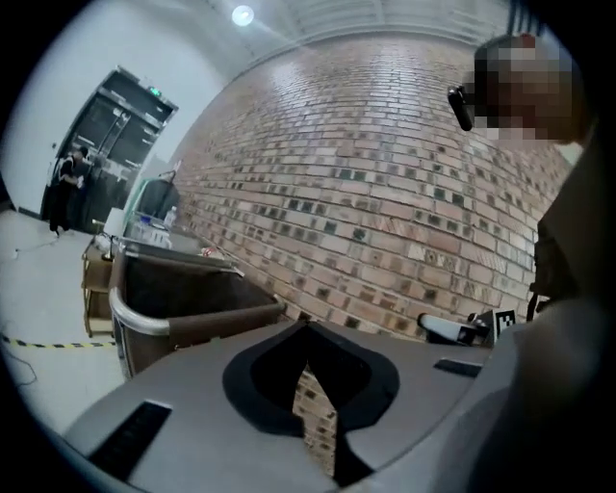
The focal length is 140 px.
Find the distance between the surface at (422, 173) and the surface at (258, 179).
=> 79.2 cm
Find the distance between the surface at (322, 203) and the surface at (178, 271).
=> 56.5 cm
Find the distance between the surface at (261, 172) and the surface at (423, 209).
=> 80.9 cm
